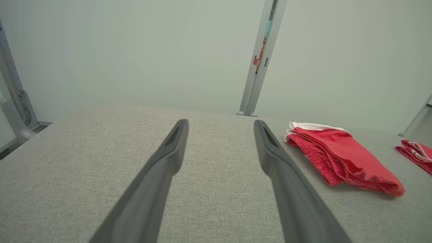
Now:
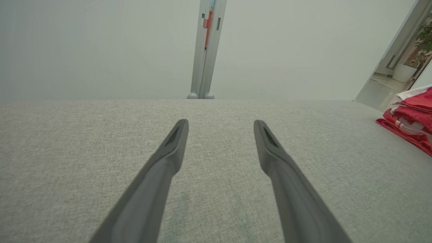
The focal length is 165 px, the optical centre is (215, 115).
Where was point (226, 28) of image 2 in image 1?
[272, 65]
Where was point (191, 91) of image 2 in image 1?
[240, 110]
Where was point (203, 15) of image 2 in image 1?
[255, 56]
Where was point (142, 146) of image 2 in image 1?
[219, 136]
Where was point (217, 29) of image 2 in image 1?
[265, 65]
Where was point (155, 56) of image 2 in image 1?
[217, 84]
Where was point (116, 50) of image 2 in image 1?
[193, 78]
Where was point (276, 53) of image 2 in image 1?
[315, 84]
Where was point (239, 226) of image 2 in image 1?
[265, 175]
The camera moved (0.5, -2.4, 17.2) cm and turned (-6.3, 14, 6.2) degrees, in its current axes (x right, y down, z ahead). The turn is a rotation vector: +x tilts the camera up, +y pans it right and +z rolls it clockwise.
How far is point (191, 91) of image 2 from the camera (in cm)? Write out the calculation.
Same point in image 1: (240, 110)
Lens distortion: small
With the camera's turn undone = (240, 110) rotated by (6.3, -14, -6.2) degrees = (198, 91)
Shift in x = 198 - 191 = 7 px, too small to triangulate
Depth: about 62.0 cm
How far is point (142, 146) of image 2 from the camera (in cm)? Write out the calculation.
Same point in image 1: (219, 136)
Lens distortion: small
With the camera's turn undone = (219, 136) rotated by (6.3, -14, -6.2) degrees = (180, 120)
Shift in x = 180 - 142 = 38 px
Pixels from centre = 180 - 215 = -35 px
Depth = (focal length * move right - pixels from centre * move ahead) / shift = (165 * 0.5 - (-35) * 17.2) / 38 = (82.5 - (-602)) / 38 = 684.5 / 38 = 18.0 cm
